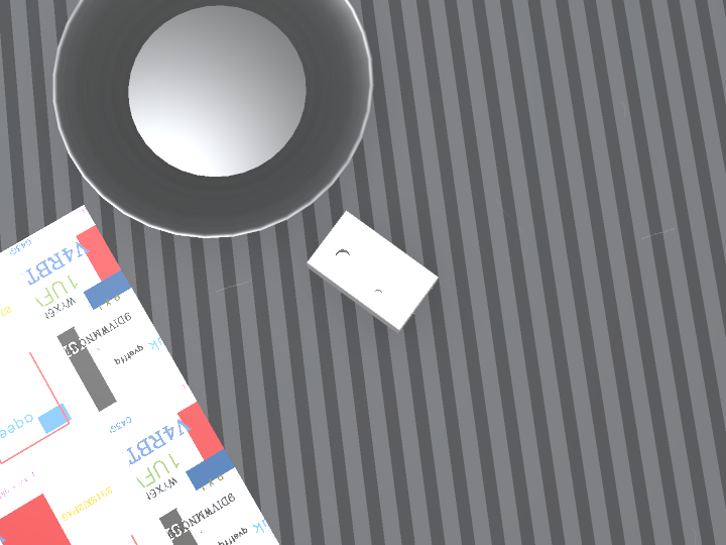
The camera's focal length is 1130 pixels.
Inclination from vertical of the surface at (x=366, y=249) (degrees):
90°
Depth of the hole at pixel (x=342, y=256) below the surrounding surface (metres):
0.010 metres
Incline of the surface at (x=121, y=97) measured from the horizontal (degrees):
23°
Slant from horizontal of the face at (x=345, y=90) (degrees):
29°
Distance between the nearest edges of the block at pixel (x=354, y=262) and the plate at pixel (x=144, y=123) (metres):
0.016 metres
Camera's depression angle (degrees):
81°
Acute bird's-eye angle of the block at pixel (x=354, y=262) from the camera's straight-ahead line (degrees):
55°
